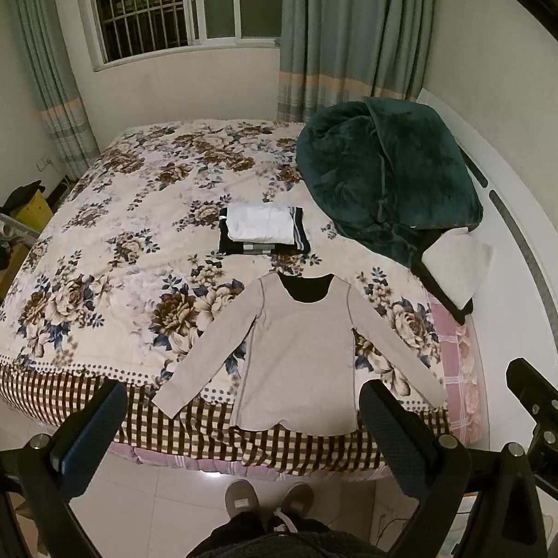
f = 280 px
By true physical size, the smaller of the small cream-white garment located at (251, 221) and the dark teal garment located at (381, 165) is the small cream-white garment.
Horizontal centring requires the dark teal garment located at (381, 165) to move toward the left.
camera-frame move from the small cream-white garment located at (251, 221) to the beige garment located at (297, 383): 9.1 centimeters right, 40.1 centimeters down and 22.1 centimeters back
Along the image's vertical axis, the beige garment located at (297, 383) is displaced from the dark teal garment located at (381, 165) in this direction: down.
